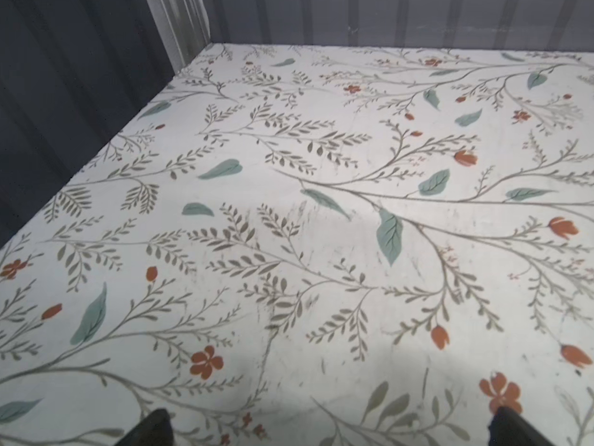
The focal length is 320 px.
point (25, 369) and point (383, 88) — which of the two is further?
point (383, 88)

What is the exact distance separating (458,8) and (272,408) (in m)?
0.41

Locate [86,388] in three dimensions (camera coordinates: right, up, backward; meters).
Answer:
(-0.093, -0.070, -0.150)

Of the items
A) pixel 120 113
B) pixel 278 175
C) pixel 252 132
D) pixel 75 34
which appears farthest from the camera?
pixel 120 113

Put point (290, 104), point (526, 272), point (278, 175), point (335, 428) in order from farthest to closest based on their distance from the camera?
point (290, 104) > point (278, 175) > point (526, 272) > point (335, 428)

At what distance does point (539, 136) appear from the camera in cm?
22.4

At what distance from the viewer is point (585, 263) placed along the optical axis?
0.501 ft

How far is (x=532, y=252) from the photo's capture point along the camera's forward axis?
0.530 ft

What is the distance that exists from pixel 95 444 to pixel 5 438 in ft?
0.13

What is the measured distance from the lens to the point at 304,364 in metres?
0.14

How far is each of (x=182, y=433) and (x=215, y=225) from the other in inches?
4.29

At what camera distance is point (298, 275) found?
0.571 ft

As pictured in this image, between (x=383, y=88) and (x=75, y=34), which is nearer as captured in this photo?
(x=383, y=88)

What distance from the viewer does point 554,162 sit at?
20.5 cm

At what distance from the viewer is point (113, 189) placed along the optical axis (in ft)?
0.80

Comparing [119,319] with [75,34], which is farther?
[75,34]

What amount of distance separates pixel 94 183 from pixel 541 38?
46.1cm

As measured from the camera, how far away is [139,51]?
0.39 m

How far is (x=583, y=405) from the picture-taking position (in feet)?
0.37

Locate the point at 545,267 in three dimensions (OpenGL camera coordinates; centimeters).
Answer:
(13.0, -2.2, -15.5)

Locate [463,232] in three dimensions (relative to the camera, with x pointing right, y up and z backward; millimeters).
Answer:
(97, -6, -177)

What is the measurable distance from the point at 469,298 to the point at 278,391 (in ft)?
0.33

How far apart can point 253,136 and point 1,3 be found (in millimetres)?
198
